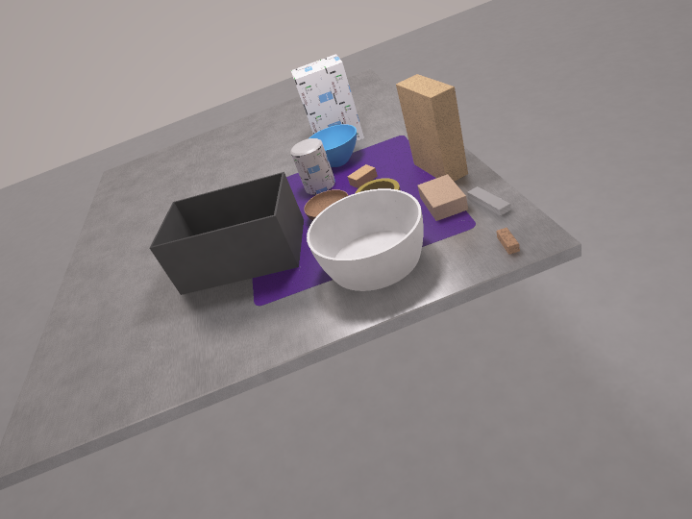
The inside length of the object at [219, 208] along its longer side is 0.24 m.
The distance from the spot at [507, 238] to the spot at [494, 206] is 0.10 m.
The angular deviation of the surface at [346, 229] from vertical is 16 degrees.
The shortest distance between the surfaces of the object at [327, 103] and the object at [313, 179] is 0.14 m.
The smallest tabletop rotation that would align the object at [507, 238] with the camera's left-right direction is 82 degrees.
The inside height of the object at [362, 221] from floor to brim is 0.08 m.
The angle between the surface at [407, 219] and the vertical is 15 degrees.
